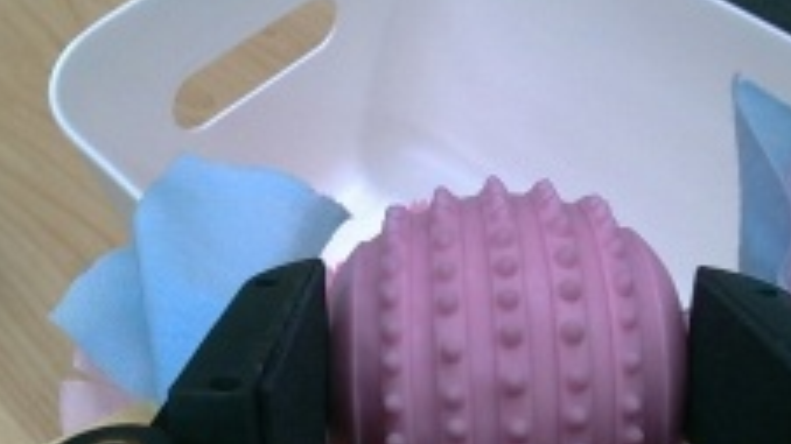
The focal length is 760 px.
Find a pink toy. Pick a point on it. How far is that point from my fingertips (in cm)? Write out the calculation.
Where the fingertips would meet: at (507, 341), depth ≈ 11.2 cm
Pink toy: at (505, 368), depth ≈ 9.1 cm
Forward = object depth − fingertip depth = 9.1 − 11.2 = -2.1 cm
Right of the fingertips ≈ -0.2 cm
Down from the fingertips ≈ 0.2 cm
Distance = √(forward² + right² + down²) = √((-2.1)² + (-0.2)² + 0.2²) = 2.1 cm
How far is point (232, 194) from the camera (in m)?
0.141
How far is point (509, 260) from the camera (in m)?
0.096
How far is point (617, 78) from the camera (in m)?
0.301
